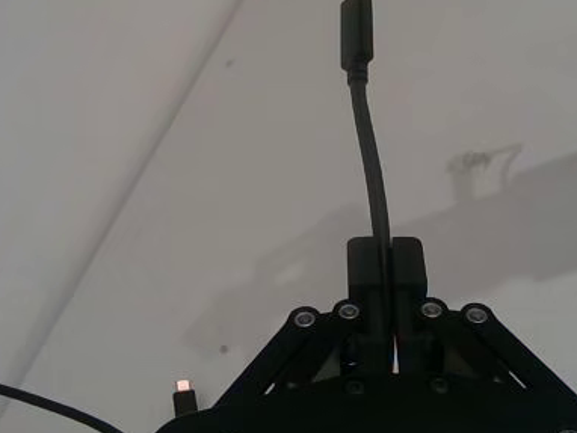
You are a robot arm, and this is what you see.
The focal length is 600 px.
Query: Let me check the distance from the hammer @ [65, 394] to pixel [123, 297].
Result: I don't see the hammer anywhere in the frame.
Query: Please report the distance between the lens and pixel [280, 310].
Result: 33.4 centimetres.
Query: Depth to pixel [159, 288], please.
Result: 39.1 centimetres.
